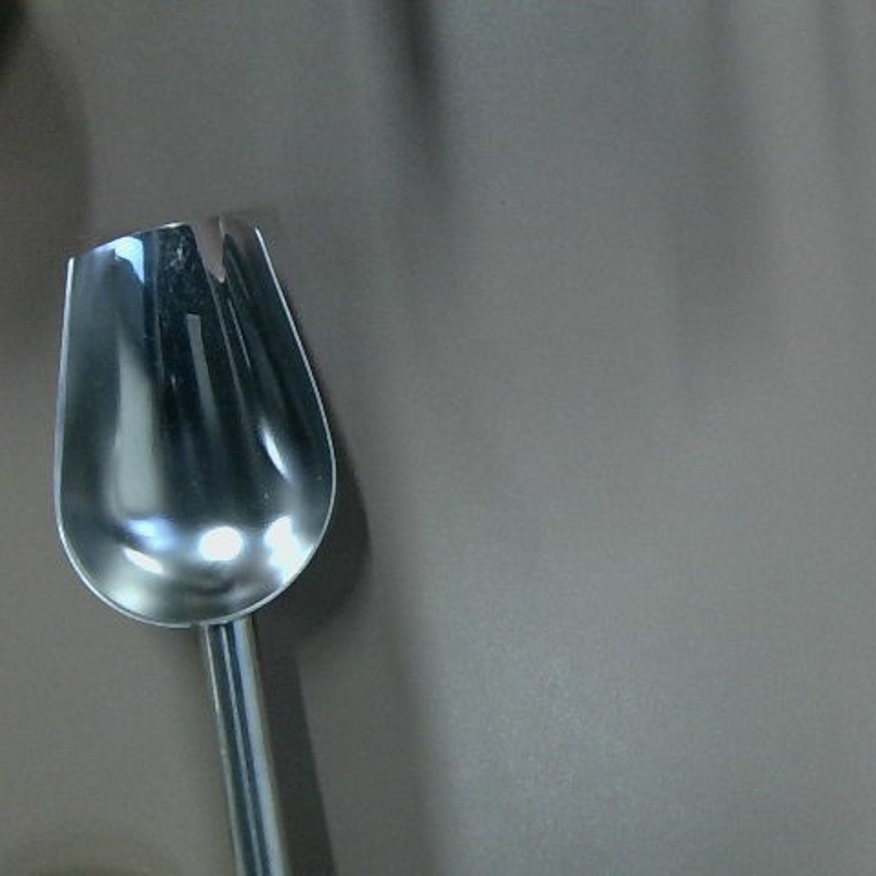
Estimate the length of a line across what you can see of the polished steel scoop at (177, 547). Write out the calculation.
Actual size ≈ 8.5 cm
Edges: (66, 547), (314, 547)
Size in the image = 314 - 66 = 248 px
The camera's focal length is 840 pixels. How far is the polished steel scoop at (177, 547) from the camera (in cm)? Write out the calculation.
Distance = focal length · actual size / size in the image = 840 · 8.5 / 248 = 28.8 cm
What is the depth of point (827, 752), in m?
0.347
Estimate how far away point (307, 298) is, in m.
0.328
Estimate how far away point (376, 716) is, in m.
0.342
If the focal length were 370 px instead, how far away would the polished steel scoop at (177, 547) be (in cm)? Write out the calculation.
Distance = focal length · actual size / size in the image = 370 · 8.5 / 248 = 12.7 cm
